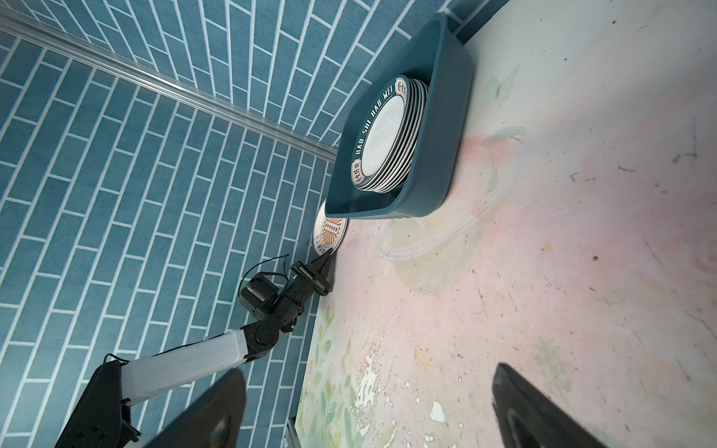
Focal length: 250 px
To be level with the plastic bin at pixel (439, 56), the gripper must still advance 283 mm.
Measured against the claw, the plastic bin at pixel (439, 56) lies right.
